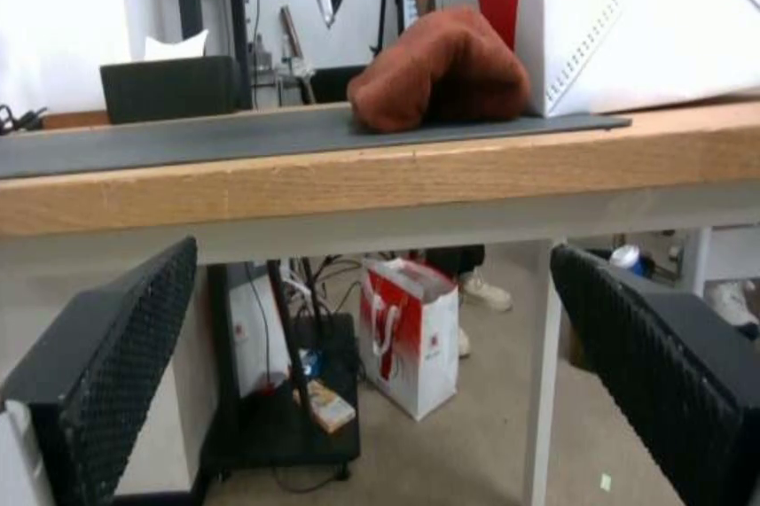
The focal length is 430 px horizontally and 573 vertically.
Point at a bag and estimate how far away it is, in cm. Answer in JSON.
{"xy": [410, 302], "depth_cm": 128.3}
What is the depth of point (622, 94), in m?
0.313
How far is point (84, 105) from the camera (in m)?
0.885
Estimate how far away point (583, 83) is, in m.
0.311
